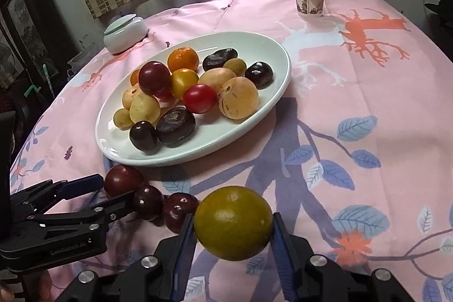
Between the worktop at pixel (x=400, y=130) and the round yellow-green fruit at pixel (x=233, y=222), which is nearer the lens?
round yellow-green fruit
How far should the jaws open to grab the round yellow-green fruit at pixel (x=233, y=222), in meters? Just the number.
0.039
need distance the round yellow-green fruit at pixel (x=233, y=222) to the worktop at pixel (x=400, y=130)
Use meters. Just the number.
0.178
